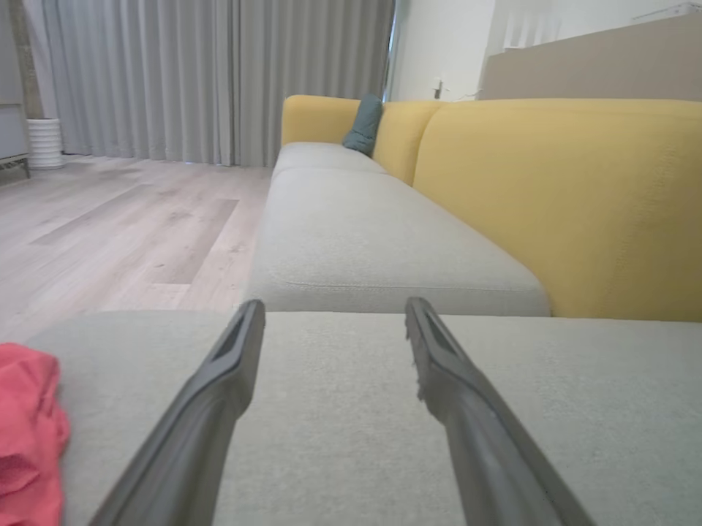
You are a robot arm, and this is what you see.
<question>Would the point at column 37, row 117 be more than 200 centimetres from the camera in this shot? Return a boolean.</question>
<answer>True</answer>
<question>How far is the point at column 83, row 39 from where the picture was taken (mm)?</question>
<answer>2989 millimetres from the camera.</answer>
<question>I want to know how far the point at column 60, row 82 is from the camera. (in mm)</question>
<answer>Looks like 3064 millimetres.</answer>
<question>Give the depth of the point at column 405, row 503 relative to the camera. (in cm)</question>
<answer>Looks like 21.5 centimetres.</answer>
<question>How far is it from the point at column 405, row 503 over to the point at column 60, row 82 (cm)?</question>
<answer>Roughly 428.9 centimetres in a straight line.</answer>
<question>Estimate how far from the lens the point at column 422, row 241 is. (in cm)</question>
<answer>It's roughly 74.4 centimetres from the lens.</answer>
